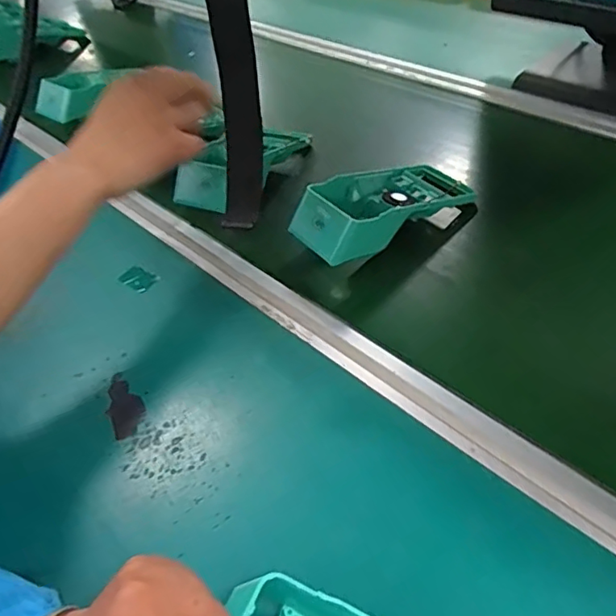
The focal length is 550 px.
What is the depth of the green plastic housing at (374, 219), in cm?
55.3
